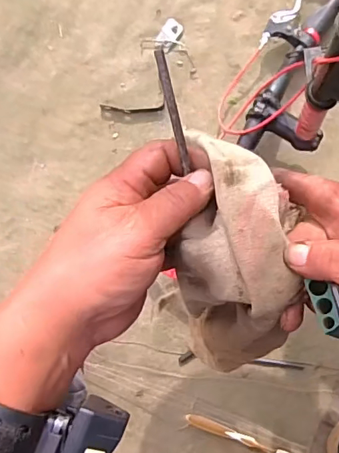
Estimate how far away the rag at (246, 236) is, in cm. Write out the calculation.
Opposite edges: (205, 133), (225, 372)
Physical span: about 14.7 cm
Span in the image = sqrt((225 - 205)^2 + (372 - 133)^2) = 240 px
Focal length: about 480 px
Distance = focal length * physical span / span in the image = 480 * 14.7 / 240 = 29.4 cm
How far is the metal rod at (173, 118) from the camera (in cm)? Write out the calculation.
Opposite edges: (156, 47), (187, 174)
Physical span: about 7.7 cm
Span in the image = sqrt((187 - 156)^2 + (174 - 47)^2) = 131 px
Distance = focal length * physical span / span in the image = 480 * 7.7 / 131 = 28.2 cm
